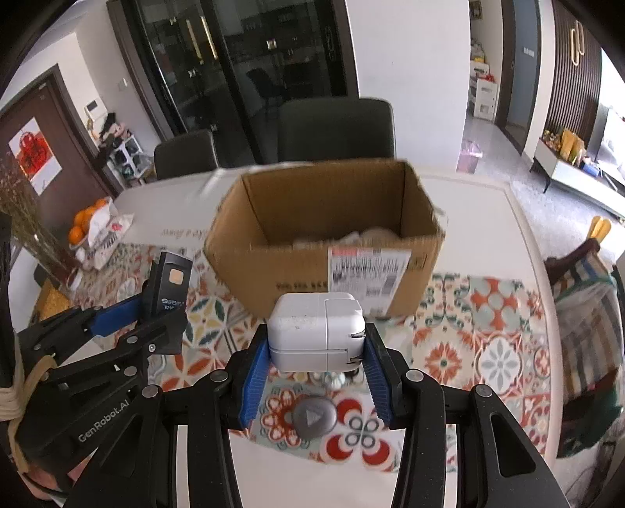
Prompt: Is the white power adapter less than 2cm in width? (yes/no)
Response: No

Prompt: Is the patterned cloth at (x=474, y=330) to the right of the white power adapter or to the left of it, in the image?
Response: Right

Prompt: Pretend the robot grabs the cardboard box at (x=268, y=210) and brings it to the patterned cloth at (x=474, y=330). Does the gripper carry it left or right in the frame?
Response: Right

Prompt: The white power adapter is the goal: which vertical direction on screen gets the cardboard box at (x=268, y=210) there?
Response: Down

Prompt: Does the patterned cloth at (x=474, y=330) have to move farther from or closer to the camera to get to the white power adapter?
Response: Closer

